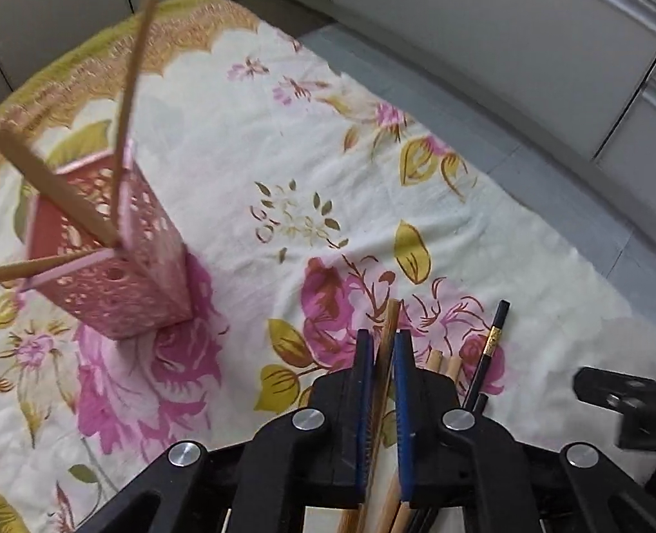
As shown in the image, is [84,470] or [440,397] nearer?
[440,397]

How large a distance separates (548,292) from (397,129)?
0.182 metres

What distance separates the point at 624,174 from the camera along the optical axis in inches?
21.35

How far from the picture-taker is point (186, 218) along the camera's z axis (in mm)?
299

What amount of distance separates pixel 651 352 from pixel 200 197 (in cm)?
37.3

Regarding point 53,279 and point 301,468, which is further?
point 53,279

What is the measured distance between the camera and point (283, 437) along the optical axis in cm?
7.6

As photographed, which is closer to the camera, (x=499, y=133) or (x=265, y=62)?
(x=265, y=62)

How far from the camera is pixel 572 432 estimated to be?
0.204 metres

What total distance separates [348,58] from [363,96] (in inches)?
24.56

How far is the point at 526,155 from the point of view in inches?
28.02

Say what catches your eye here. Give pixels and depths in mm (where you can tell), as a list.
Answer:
- pink perforated utensil holder (129, 250): 175 mm
- single wooden chopstick (385, 340)
- floral tablecloth (271, 160): 318 mm

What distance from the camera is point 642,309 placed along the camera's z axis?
1.801 ft

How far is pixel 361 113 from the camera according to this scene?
337 mm

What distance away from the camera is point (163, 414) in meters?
0.232

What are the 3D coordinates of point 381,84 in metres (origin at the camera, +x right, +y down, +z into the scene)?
(0.112, -0.408, 0.820)

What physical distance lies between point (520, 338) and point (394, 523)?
14.3 cm

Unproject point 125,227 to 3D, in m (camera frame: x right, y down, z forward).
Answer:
(-0.099, -0.017, 0.176)
